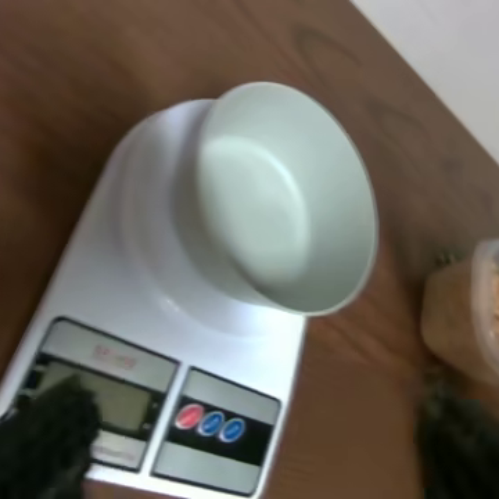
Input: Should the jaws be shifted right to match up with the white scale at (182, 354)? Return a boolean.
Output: False
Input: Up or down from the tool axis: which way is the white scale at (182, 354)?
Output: down
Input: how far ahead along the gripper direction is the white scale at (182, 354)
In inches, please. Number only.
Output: 4.6
